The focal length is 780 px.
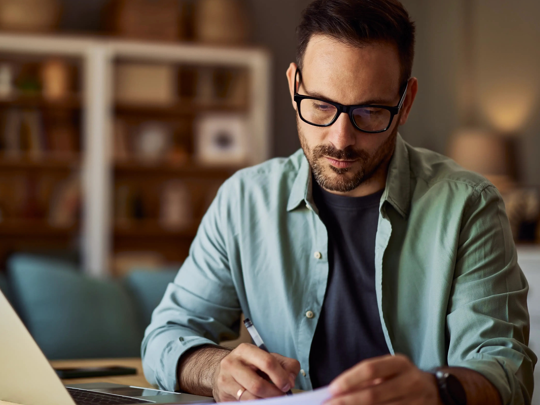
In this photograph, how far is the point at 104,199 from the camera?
491cm

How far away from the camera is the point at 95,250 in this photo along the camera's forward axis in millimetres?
4887

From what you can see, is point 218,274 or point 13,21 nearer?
point 218,274

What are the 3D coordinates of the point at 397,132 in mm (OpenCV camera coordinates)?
(228, -125, 1419)

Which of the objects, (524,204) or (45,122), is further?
(45,122)

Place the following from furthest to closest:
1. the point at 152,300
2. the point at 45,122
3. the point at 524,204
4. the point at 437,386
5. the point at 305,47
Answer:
the point at 45,122
the point at 524,204
the point at 152,300
the point at 305,47
the point at 437,386

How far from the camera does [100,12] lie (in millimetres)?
5350

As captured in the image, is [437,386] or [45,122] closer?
[437,386]

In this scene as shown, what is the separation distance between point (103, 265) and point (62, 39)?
4.73ft

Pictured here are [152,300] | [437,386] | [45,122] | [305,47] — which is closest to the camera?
[437,386]

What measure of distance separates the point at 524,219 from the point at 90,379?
3.31 meters

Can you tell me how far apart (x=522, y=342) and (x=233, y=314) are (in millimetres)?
530

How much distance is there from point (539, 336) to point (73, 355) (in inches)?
75.1

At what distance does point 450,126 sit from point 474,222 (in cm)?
397

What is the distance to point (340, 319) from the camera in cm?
136

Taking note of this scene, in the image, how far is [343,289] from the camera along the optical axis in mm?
1366

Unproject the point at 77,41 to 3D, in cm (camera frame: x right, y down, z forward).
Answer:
(-122, -102, 489)

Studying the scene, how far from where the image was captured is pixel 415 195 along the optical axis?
1.36 metres

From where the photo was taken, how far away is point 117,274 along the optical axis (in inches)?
196

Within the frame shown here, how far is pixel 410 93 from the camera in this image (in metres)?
1.33

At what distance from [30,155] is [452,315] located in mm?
4170

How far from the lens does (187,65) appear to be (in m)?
5.42

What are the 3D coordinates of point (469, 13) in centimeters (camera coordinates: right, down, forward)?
(124, -118, 498)
